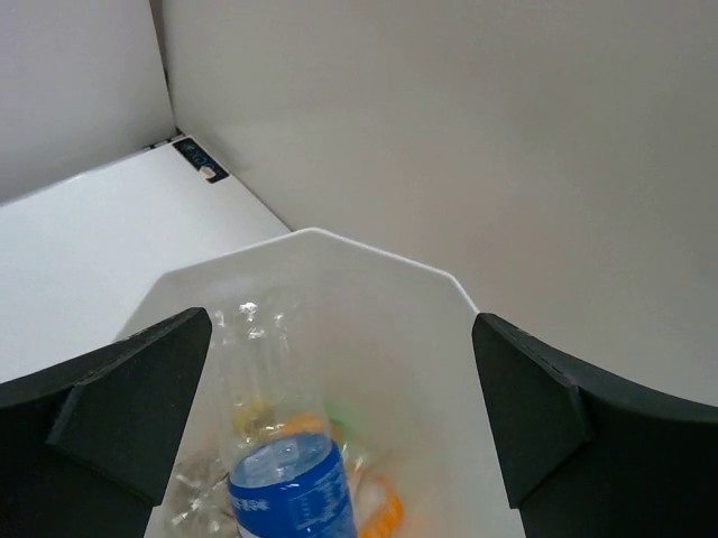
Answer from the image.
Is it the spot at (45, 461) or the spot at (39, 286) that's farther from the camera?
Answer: the spot at (39, 286)
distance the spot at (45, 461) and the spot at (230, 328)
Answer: 201 mm
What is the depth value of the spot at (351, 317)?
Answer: 292 mm
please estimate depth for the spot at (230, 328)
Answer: 273 mm
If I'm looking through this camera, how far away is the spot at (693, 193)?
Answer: 242 mm
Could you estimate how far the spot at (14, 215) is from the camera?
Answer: 567 mm
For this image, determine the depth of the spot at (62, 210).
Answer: 583 mm
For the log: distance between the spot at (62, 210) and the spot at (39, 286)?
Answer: 123 mm
